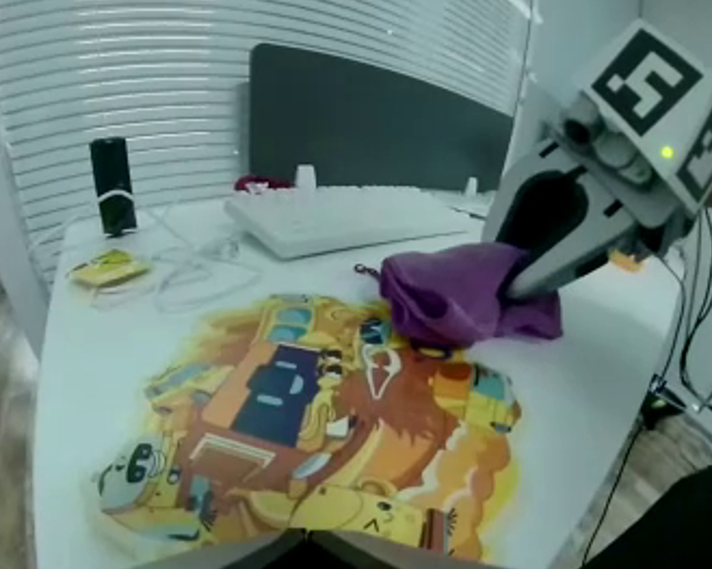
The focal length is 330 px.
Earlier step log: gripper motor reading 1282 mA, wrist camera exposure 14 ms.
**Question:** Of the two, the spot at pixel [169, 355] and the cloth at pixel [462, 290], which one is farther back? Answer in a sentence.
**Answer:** The cloth at pixel [462, 290] is the more distant one.

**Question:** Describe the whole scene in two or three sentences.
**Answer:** A robotic gripper with black-and-white square markers reaches in from the right and holds a purple cloth over a white table. The tabletop has a colourful cartoon picture in yellow, orange and brown, with a keyboard, a white cable and a few small items further back. Behind the table are a dark panel and white window blinds.

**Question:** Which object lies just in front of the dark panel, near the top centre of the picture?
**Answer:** It is a white keyboard.

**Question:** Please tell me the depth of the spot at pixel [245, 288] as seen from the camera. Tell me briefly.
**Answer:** Around 257 millimeters.

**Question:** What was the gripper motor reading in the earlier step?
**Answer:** The gripper motor reading was 1282 mA.

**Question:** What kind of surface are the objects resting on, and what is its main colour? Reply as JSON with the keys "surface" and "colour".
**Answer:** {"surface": "table", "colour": "white"}

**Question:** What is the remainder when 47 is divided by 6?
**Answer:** The remainder is 5.

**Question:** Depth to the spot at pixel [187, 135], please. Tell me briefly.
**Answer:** Roughly 511 millimeters.

